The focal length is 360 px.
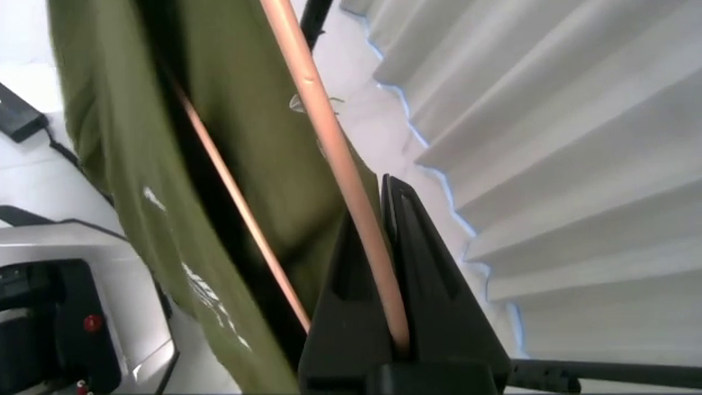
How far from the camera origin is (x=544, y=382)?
509mm

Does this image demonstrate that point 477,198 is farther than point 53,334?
Yes

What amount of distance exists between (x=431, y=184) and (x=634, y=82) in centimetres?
75.0

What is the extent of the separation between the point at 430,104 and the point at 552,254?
70.2 cm

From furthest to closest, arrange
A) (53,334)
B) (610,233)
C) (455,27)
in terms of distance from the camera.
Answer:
(455,27), (610,233), (53,334)

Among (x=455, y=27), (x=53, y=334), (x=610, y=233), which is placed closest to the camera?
(x=53, y=334)

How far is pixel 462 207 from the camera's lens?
142.3 centimetres

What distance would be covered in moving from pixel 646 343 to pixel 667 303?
140 millimetres

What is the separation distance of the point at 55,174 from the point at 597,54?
1.464 m

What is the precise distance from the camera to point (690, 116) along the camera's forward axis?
0.772 m

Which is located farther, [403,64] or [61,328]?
[403,64]

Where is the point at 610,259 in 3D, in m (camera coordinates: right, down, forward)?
(0.708, 0.170, 0.982)

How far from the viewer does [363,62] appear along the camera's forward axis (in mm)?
1568

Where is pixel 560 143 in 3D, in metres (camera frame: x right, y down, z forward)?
(0.594, -0.155, 1.025)

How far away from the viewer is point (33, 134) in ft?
3.302

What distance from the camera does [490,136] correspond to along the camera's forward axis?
1241 millimetres

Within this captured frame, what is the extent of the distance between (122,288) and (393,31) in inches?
51.94

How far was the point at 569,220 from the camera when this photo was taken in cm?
102.7

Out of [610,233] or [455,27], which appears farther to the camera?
[455,27]

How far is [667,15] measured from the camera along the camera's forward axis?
2.506 feet

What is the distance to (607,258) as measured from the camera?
3.239 ft

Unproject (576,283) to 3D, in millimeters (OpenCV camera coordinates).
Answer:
(663, 252, 1057)

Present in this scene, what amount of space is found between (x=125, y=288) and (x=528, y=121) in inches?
45.77
